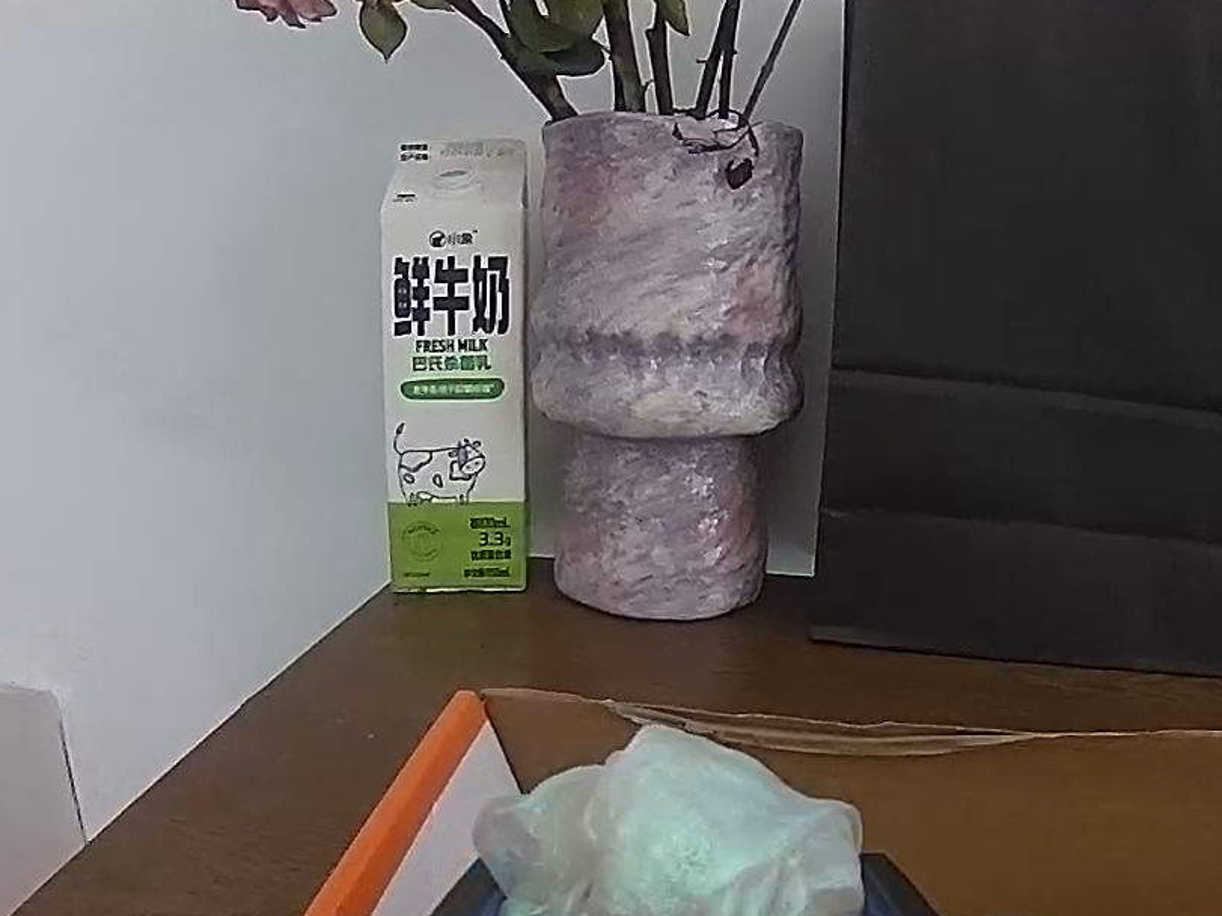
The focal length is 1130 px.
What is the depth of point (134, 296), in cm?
68.1
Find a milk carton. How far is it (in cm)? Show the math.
Location: (454, 363)
Edge pixels: (454, 141), (456, 591)
Size in the image = √((456 − 454)² + (591 − 141)²) = 450 px
Real size ≈ 24.0 cm
Depth = focal length × real size / size in the image = 1130 × 24.0 / 450 = 60.3 cm
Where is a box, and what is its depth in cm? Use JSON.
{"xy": [998, 802], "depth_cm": 30.2}
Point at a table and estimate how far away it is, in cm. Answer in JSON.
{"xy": [244, 802], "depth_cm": 38.5}
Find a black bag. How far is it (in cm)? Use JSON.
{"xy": [1087, 317], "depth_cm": 48.6}
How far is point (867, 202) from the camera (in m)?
0.488
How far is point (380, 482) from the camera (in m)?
0.693
